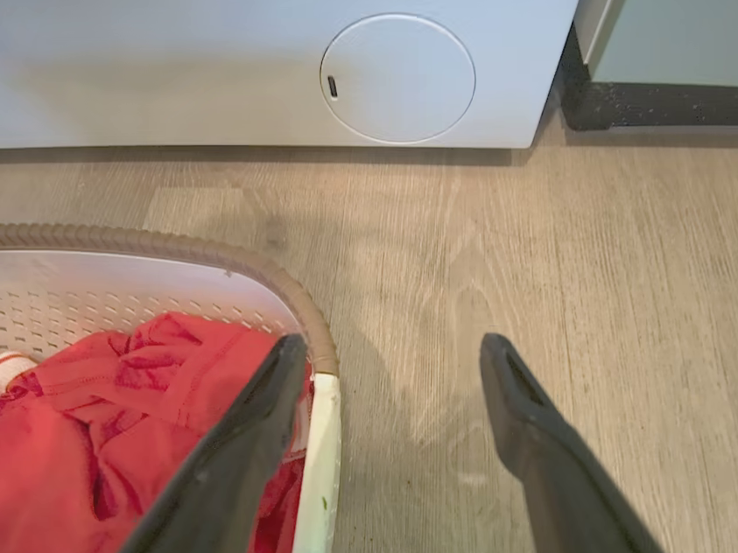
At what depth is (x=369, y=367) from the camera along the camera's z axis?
1.099 ft

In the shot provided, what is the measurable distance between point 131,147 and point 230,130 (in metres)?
0.146

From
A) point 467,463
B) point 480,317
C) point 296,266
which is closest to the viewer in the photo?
point 467,463

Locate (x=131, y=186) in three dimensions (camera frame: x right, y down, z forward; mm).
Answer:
(-232, -88, 426)

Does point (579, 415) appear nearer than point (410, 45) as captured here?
No

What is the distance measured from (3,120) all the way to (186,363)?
1.038 ft

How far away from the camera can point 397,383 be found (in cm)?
32.8

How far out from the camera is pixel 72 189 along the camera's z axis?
43.4cm

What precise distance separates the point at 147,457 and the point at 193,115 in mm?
258

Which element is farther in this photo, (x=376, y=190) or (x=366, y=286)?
(x=376, y=190)

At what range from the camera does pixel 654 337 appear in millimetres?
319

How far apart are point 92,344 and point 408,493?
234 mm

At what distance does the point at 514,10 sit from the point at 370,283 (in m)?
0.216

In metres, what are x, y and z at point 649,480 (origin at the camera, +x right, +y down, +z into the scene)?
(0.188, 0.138, 0.280)

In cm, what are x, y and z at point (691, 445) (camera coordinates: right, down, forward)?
(22.2, 11.7, 28.5)

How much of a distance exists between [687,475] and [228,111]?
1.399ft

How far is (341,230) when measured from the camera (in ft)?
1.257

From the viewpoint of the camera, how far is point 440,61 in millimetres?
285

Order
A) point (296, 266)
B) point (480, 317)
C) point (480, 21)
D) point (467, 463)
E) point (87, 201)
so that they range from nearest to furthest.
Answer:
point (480, 21) < point (467, 463) < point (480, 317) < point (296, 266) < point (87, 201)

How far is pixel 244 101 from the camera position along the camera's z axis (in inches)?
13.14

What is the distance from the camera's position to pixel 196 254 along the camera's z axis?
0.229 metres

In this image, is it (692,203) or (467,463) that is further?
(692,203)

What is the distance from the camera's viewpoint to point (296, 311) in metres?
0.199
